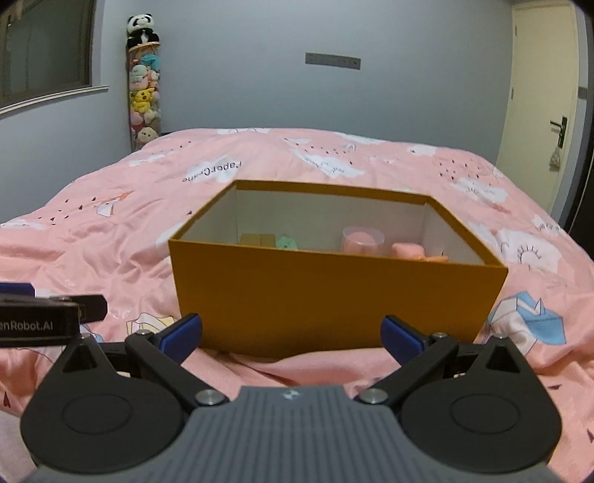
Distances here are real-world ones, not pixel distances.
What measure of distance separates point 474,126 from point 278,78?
1720 mm

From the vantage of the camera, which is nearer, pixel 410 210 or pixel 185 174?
pixel 410 210

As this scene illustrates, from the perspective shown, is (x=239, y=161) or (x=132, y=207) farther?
(x=239, y=161)

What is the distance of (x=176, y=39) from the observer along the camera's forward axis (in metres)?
1.60

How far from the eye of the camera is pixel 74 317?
0.11 metres

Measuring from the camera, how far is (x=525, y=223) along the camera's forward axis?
0.60 metres

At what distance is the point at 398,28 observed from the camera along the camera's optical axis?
1534mm

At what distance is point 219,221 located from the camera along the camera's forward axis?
0.33 metres

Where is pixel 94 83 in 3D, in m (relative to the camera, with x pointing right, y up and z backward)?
(-1.417, 1.190, -1.328)

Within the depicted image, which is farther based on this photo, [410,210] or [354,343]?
[410,210]

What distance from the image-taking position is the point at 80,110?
1.23 m

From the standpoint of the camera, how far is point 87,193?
1.999ft

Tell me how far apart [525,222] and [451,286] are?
0.70 metres

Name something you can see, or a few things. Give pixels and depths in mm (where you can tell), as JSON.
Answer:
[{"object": "door", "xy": [538, 112]}, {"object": "tan block", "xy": [256, 239]}, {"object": "open orange cardboard box", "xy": [334, 294], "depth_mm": 202}]

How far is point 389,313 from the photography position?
0.21 meters

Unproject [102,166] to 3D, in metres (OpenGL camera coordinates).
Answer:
(-1.390, 0.614, -1.617)

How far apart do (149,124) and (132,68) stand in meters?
0.52

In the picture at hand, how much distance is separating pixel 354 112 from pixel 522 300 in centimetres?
208.9
